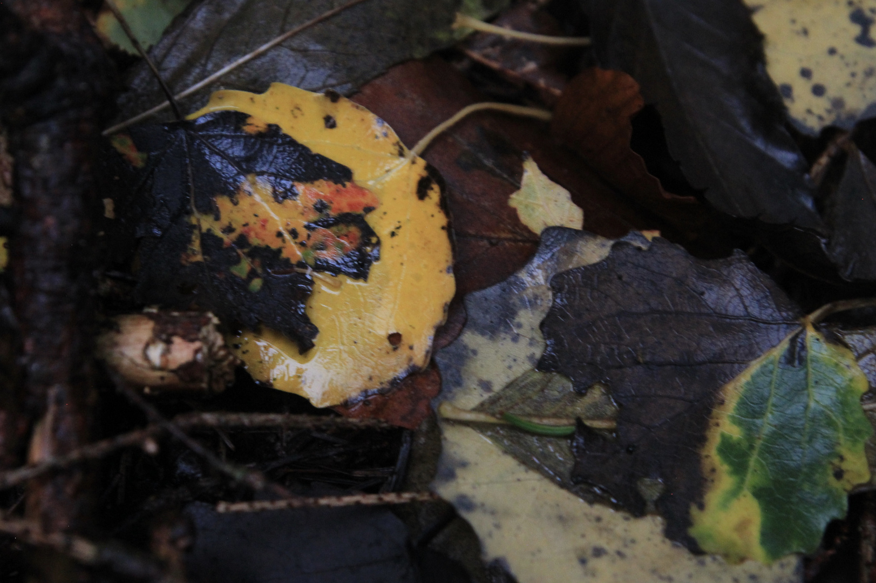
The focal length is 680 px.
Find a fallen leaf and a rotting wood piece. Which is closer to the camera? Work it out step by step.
Fallen leaf: pixel (330, 204), depth: about 11.6 cm
Rotting wood piece: pixel (169, 352), depth: about 9.5 cm
Comparison: 9.5 < 11.6
Closer to the camera: rotting wood piece
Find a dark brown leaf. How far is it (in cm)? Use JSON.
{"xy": [657, 362], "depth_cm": 11.2}
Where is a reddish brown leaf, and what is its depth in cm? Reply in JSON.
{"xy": [487, 169], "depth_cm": 12.9}
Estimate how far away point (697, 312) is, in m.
0.114
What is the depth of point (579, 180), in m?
0.132
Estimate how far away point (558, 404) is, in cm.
11.1
